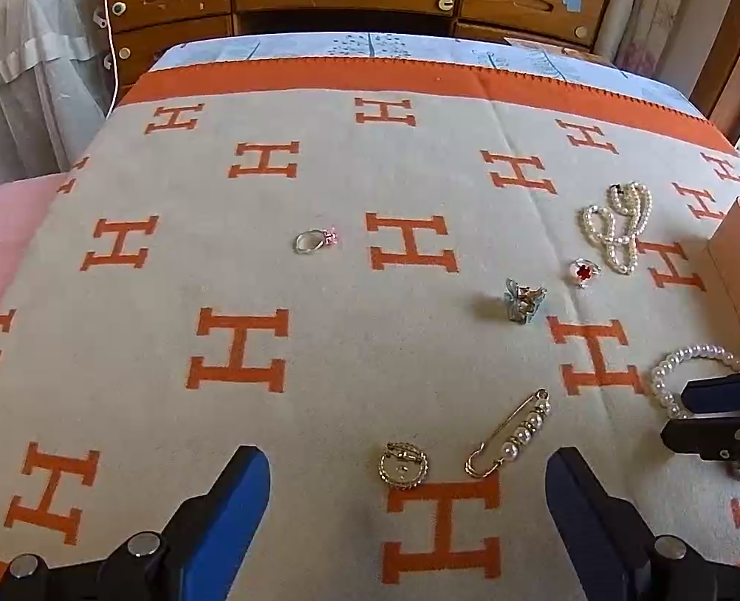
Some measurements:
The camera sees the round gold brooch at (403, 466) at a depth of 17.0 cm.
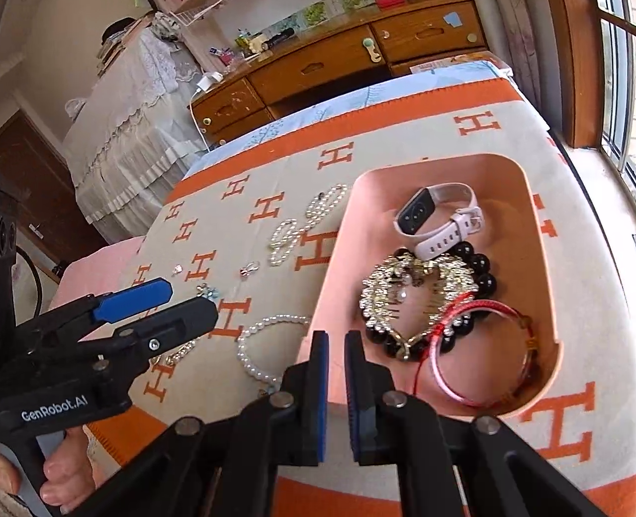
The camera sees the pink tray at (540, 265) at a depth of 12.7 cm.
